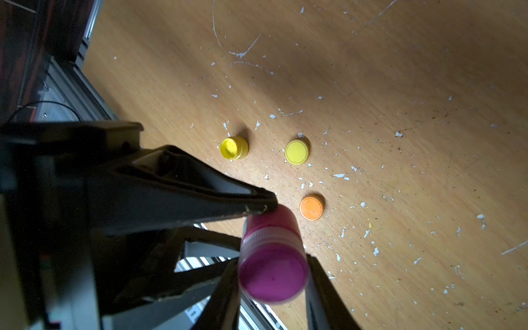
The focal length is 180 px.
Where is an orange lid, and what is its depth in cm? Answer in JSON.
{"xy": [312, 205], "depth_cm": 25.5}
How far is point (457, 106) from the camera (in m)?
0.20
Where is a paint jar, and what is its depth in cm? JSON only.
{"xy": [274, 271], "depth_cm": 7.2}
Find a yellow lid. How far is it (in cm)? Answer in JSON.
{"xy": [296, 150], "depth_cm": 25.3}
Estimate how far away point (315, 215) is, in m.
0.26
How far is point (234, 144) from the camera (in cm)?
26.3
